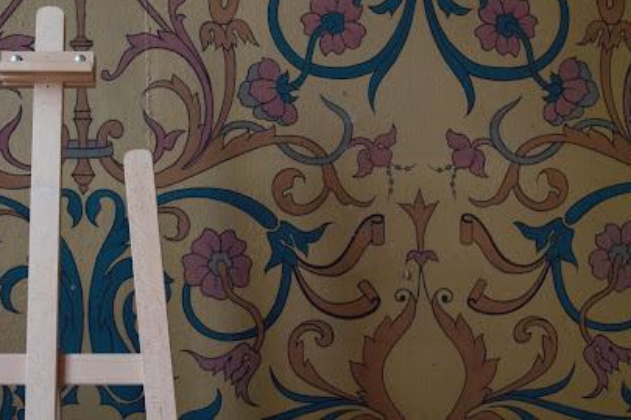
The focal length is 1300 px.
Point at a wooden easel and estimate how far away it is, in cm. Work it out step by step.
Position in the image: (41, 262)
Edge pixels: (35, 417), (56, 10)
Apparent size = √((56 − 35)² + (417 − 10)²) = 408 px
Actual size ≈ 57.4 cm
Depth = focal length × actual size / apparent size = 1300 × 57.4 / 408 = 182.9 cm
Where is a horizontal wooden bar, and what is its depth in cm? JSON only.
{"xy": [16, 369], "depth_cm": 181.1}
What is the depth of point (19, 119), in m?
2.21
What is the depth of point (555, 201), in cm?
223.4
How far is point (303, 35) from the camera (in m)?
2.26
